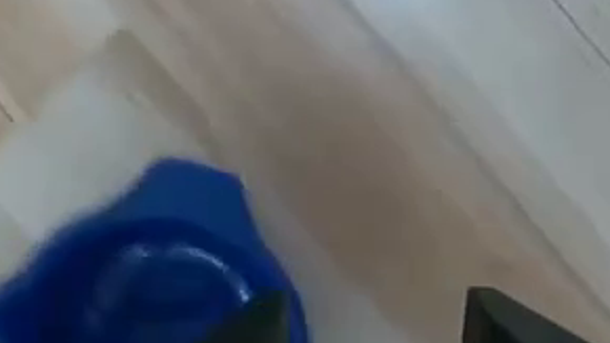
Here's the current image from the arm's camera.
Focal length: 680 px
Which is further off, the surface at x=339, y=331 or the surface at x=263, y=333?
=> The surface at x=339, y=331
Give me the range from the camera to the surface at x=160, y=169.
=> About 13.7 centimeters
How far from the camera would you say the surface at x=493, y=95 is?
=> About 13.5 centimeters
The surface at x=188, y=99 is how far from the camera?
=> About 13.8 centimeters
